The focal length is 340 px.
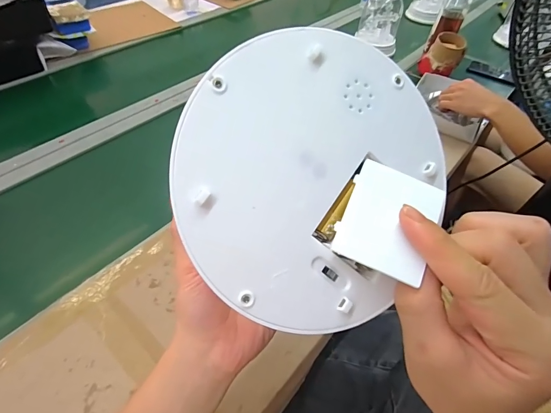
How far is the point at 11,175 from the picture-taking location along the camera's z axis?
0.703 m

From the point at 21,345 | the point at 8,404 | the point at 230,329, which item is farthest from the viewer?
the point at 21,345

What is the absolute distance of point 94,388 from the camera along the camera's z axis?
445 millimetres

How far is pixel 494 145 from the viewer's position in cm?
104.8

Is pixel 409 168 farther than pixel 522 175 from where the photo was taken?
No

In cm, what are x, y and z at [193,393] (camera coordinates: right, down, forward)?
(-6.2, 14.2, 25.5)

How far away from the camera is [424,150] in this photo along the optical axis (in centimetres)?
19.7

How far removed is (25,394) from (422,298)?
0.511 metres

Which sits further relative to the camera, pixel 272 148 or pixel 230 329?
pixel 230 329

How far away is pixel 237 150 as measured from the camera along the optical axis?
6.34 inches

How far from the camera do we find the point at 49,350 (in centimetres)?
46.7

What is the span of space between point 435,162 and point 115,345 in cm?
48.3

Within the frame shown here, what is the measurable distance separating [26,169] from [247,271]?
77.1 cm

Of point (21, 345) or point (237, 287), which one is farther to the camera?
point (21, 345)

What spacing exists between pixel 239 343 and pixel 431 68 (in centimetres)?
107.5

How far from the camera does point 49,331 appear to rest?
1.593 ft

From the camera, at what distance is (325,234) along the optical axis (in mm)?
178

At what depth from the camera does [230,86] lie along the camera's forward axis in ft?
0.520

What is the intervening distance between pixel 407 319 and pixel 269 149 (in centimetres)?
11.3

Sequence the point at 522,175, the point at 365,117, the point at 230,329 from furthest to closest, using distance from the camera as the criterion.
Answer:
the point at 522,175 → the point at 230,329 → the point at 365,117

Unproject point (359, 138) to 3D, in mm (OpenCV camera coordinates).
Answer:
(45, -37, 181)

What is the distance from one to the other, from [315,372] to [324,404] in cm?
5.3

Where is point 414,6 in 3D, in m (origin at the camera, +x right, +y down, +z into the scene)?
(0.589, -0.849, 1.422)
